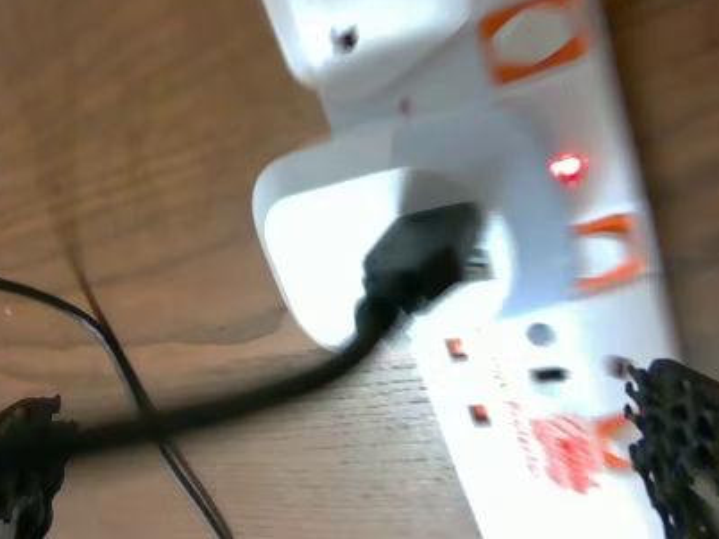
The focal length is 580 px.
**Question:** Wrist camera view: which way, up or down, to aim the gripper at the connector at column 415, row 260?
**Answer:** up

**Question:** please estimate depth for the connector at column 415, row 260
Report lengths in cm. No need to be exact. Number only.
**Answer:** 9

**Question:** Do we move right or left to line up with the connector at column 415, row 260?
**Answer:** right

